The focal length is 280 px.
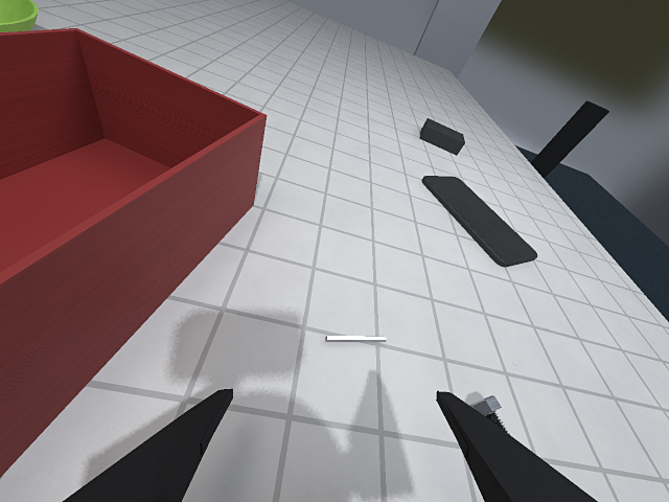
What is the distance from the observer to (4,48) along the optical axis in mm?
161

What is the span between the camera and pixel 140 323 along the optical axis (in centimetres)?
15.4

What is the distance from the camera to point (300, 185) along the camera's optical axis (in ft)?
0.963

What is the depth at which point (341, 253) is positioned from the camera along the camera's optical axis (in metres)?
0.245

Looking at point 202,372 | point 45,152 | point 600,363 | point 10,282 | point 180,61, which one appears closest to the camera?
point 10,282

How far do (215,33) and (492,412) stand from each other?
0.711 meters

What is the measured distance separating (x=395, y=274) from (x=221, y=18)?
0.725m

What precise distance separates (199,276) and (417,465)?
6.73 inches

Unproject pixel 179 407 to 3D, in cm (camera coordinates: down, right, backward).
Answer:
(7.6, -7.5, -13.7)

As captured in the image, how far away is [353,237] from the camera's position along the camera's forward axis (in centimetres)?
26.4

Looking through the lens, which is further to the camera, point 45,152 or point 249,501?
point 45,152

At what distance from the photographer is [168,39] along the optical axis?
0.448 metres

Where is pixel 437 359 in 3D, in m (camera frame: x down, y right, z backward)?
(0.078, 0.074, -0.203)

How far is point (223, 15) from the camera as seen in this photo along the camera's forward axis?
0.650 metres

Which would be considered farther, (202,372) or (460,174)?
(460,174)

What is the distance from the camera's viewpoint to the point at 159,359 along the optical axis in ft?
0.486

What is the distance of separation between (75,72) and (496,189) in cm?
51.6

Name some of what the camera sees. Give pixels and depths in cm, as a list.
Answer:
- bin [77,165]: 21.4 cm
- block [442,136]: 49.4 cm
- phone [480,221]: 34.9 cm
